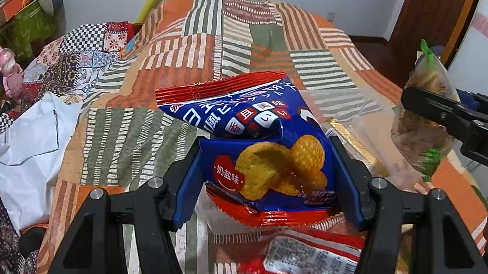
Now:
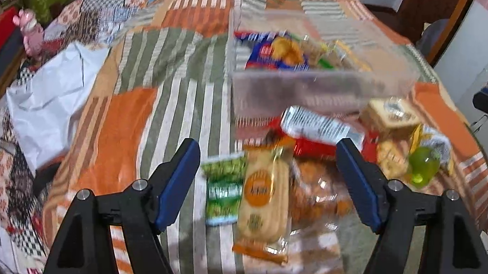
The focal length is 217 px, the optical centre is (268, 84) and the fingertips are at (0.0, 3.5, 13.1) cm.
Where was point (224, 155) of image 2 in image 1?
out of view
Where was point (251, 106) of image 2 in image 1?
[230, 227]
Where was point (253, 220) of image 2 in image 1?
out of view
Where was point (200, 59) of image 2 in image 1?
[170, 154]
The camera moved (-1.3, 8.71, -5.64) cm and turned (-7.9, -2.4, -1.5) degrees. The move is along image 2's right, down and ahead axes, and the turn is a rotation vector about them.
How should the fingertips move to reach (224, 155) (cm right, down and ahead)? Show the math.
Same point in image 1: out of view, so can't triangulate
Estimated depth ≈ 19.7 cm
Right of the camera ≈ -4.2 cm
Down from the camera ≈ 6.8 cm
From the fingertips = (right, down, depth) - fingertips = (-4.2, 6.8, 19.7) - (0.0, 3.5, 13.1) = (-4.2, 3.3, 6.6) cm
Would closing now pinch that exact spot? no
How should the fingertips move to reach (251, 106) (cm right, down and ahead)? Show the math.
Same point in image 1: (230, 227)
Lens distortion: too large to triangulate
Estimated depth ≈ 24.9 cm
Right of the camera = (x - centre x) × depth / focal length = (251 - 268) × 24.9 / 217 = -2.0 cm
Down from the camera = (y - centre y) × depth / focal length = (106 - 84) × 24.9 / 217 = 2.5 cm
From the fingertips = (right, down, depth) - fingertips = (-2.0, 2.5, 24.9) - (0.0, 3.5, 13.1) = (-2.0, -1.0, 11.8) cm
Would closing now pinch that exact spot? no
